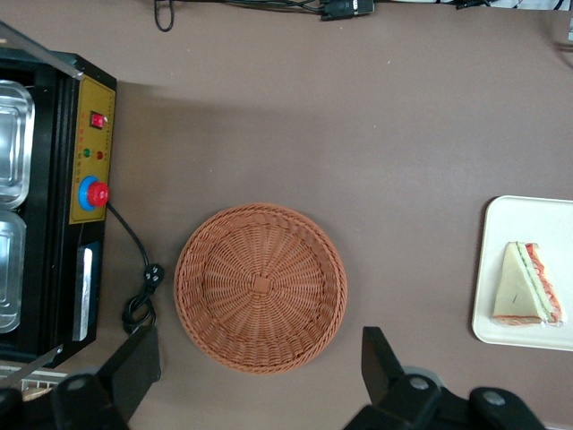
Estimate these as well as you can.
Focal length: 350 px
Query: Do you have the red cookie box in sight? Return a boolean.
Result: False
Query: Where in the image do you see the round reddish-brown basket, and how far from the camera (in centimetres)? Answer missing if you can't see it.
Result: (260, 287), 62 cm
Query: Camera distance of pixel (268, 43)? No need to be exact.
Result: 61 cm
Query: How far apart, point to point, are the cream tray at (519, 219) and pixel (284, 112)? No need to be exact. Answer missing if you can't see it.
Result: 46 cm
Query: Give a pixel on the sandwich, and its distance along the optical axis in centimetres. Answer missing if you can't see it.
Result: (528, 287), 57 cm
